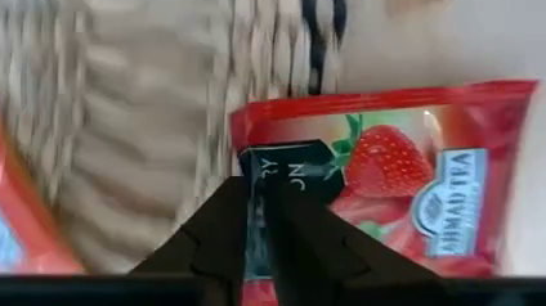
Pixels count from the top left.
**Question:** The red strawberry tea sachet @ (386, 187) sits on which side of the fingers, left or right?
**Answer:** Right.

